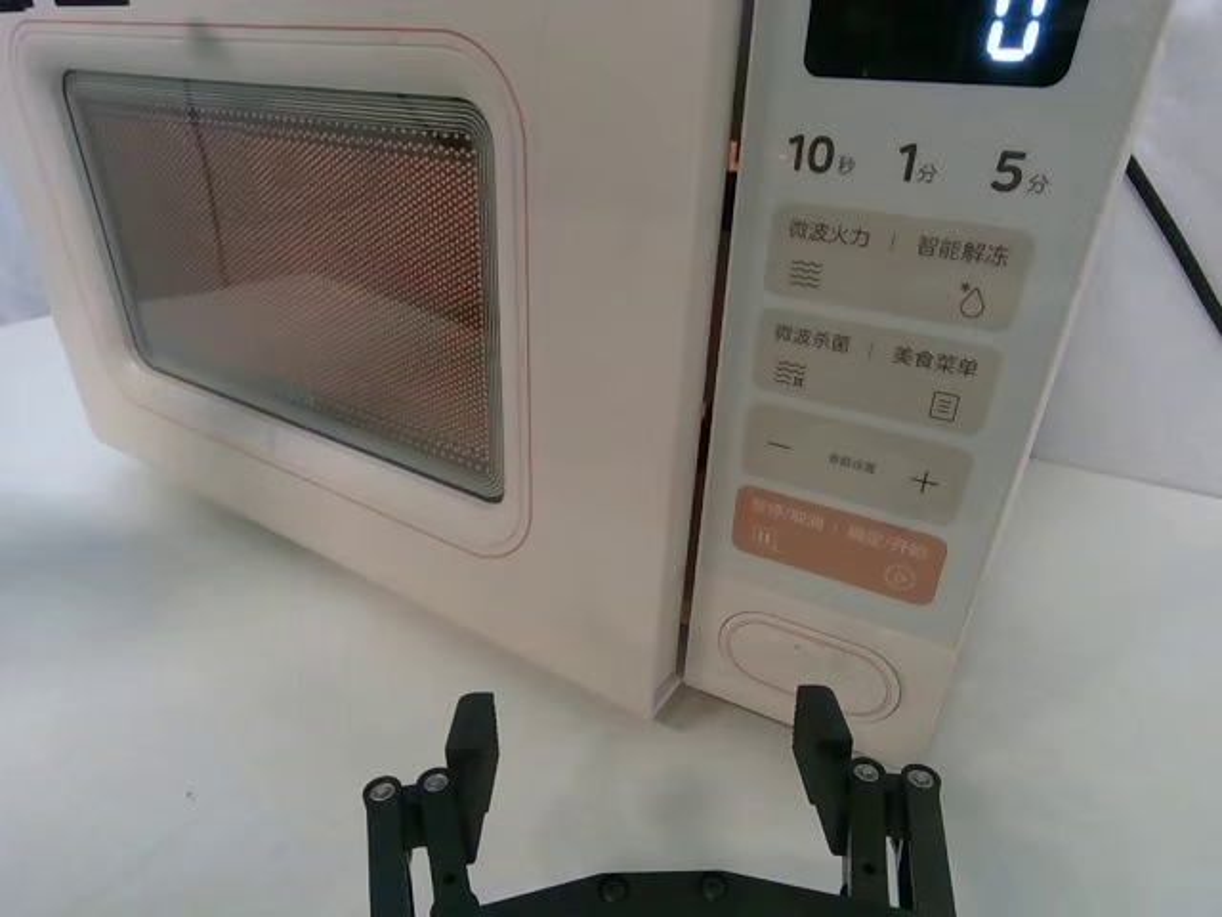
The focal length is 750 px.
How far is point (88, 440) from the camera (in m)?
0.447
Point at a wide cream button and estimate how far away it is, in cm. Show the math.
Position in the image: (797, 660)
Opposite edges: (720, 633), (900, 698)
Size in pixels = sqrt((900 - 720)^2 + (698 - 633)^2) = 191 px
Real size ≈ 5.8 cm
Distance from the camera = focal length * real size / size in pixels = 750 * 5.8 / 191 = 22.8 cm
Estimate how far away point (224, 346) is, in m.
0.320
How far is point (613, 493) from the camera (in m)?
0.234
